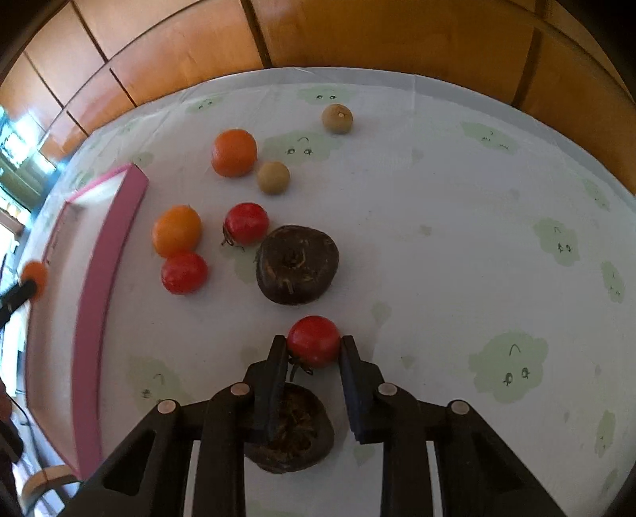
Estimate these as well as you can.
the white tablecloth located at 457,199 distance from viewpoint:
14.2 centimetres
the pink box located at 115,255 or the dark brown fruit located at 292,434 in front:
the dark brown fruit
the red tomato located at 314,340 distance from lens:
10.6 centimetres
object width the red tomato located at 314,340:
2.4 centimetres
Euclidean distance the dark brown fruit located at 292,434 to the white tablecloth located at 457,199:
17.1 centimetres
